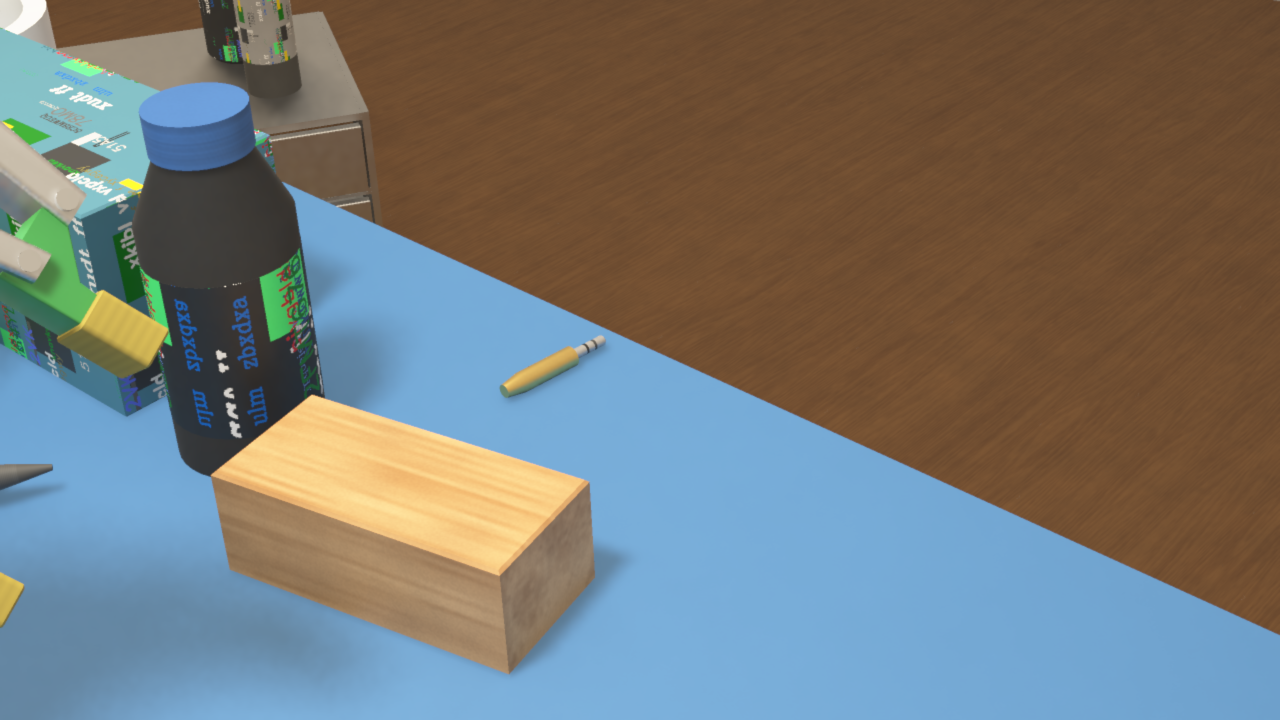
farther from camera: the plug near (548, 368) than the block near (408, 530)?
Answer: yes
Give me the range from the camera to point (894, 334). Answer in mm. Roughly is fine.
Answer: approximately 2352mm
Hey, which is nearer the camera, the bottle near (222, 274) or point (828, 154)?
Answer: the bottle near (222, 274)
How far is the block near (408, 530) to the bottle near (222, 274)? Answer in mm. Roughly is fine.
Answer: approximately 98mm
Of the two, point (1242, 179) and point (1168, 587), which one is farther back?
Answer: point (1242, 179)
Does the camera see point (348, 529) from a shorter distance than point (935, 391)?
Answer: yes
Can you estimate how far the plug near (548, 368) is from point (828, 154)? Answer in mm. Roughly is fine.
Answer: approximately 2310mm
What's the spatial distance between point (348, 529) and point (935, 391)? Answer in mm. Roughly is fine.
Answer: approximately 1838mm
